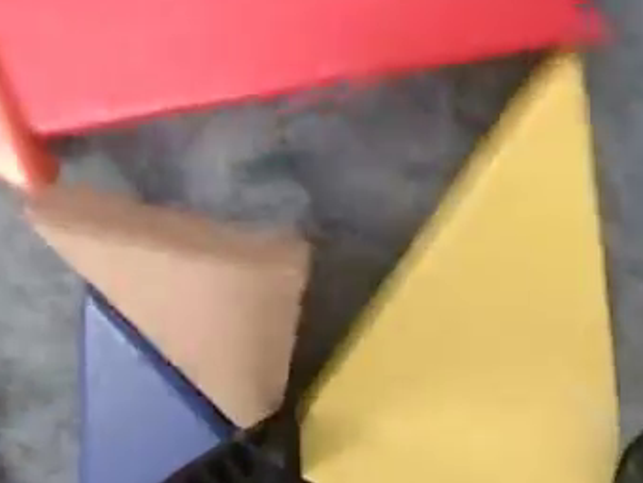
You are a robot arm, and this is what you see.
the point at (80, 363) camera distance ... 5.1 in
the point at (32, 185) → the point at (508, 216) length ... 2.3 in
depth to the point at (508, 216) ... 4.1 in
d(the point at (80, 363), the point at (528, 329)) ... 2.6 in
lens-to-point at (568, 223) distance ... 4.1 in
